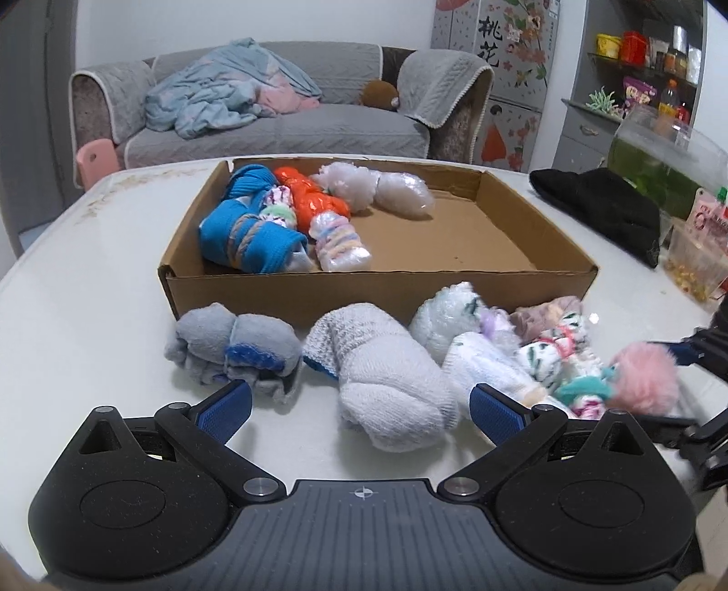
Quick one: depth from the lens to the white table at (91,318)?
Roughly 20.5 centimeters
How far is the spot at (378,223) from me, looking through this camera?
Roughly 33.7 centimeters
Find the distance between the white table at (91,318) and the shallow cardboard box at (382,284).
Roughly 22.5 centimeters
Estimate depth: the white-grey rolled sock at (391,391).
Roughly 13.1 centimeters
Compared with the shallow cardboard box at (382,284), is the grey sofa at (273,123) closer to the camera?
No
